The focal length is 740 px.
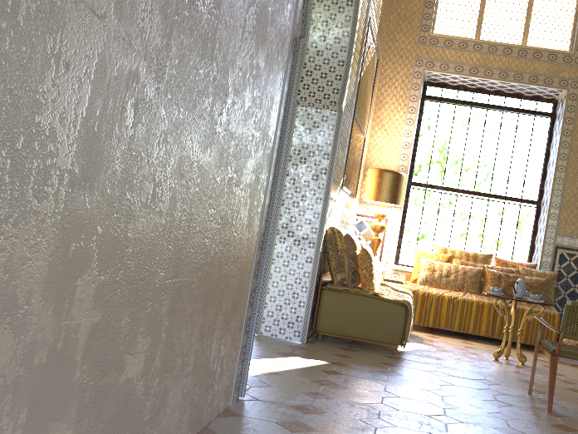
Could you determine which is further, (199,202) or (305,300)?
(305,300)

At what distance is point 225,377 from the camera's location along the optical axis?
5685mm

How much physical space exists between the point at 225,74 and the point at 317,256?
216 inches

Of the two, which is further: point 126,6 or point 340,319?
point 340,319

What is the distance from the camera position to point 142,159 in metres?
3.40

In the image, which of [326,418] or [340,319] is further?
[340,319]

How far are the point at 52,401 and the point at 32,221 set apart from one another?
788 millimetres

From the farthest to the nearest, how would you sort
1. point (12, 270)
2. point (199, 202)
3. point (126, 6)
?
point (199, 202)
point (126, 6)
point (12, 270)

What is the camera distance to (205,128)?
4221mm

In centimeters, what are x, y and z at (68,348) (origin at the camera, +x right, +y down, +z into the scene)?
(-87, 52, 297)

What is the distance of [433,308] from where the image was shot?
13.0m

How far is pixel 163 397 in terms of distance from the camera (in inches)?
167

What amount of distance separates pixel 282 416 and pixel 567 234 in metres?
9.74

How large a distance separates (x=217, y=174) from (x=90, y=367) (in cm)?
170

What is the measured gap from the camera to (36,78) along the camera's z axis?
2436mm

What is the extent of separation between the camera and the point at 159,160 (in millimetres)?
3611

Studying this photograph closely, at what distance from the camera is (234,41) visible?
4506 mm

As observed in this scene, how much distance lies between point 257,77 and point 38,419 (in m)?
3.00

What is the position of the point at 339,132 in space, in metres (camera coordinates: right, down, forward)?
(0.67, -1.11, 9.70)

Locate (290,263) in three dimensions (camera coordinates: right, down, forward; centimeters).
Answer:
(2, 61, 978)

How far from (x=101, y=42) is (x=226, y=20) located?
1561 mm

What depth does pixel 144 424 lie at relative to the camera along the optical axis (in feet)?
13.1

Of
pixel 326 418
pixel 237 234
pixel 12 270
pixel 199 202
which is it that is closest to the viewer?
pixel 12 270
